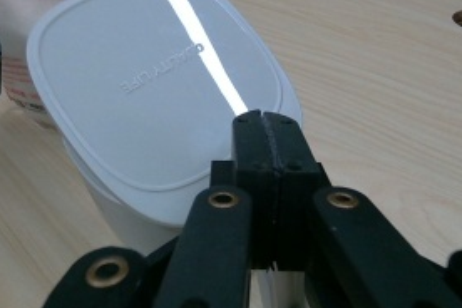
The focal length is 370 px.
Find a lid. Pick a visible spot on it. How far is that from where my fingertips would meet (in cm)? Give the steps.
Where the fingertips would meet: pixel (259, 139), depth: about 11.2 cm
Lid: pixel (153, 64), depth: about 12.5 cm
Forward = object depth - fingertip depth = 12.5 - 11.2 = 1.3 cm
Right of the fingertips: about -3.5 cm
Down from the fingertips: about -2.5 cm
Distance = sqrt(forward^2 + right^2 + down^2) = sqrt(1.3^2 + (-3.5)^2 + (-2.5)^2) = 4.5 cm
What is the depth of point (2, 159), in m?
0.28
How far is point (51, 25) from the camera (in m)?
0.13
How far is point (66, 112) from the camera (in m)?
0.11
